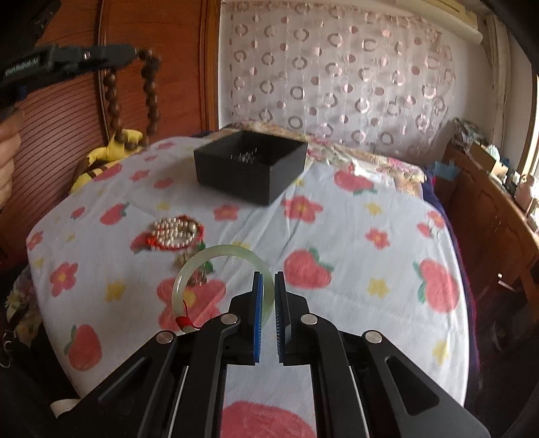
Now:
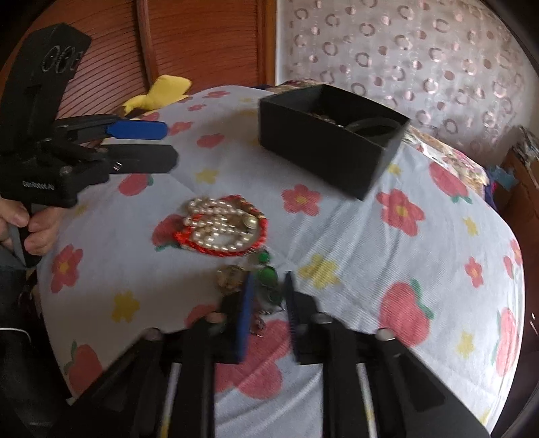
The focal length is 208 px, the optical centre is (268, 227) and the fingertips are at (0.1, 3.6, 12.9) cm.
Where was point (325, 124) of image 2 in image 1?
[237, 162]
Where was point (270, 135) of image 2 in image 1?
[203, 174]
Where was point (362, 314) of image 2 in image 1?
[270, 270]
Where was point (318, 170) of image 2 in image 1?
[237, 192]
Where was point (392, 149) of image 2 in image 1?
[287, 169]
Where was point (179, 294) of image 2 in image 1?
[152, 275]
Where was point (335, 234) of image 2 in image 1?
[249, 228]
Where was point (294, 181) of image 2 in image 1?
[221, 202]
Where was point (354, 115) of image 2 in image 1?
[271, 151]
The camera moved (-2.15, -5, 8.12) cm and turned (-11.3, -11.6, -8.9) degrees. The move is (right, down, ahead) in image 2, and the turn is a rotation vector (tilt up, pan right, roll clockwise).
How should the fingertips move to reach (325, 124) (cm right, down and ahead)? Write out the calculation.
Same point in image 1: (237, 162)
Lens distortion: too large to triangulate
Estimated depth ≈ 14.4 cm
Right of the camera ≈ 4.5 cm
Down from the camera ≈ -8.1 cm
Offset = (right, down, depth) - fingertips = (4.5, -8.1, 14.4) - (0.1, 3.6, 12.9) = (4.4, -11.7, 1.5) cm
Would the fingertips close on that exact spot? no
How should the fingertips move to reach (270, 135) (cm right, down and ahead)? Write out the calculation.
Same point in image 1: (203, 174)
Lens distortion: too large to triangulate
Estimated depth ≈ 19.6 cm
Right of the camera ≈ 0.1 cm
Down from the camera ≈ -9.3 cm
Offset = (right, down, depth) - fingertips = (0.1, -9.3, 19.6) - (0.1, 3.6, 12.9) = (0.0, -12.9, 6.7) cm
Would the fingertips close on that exact spot? no
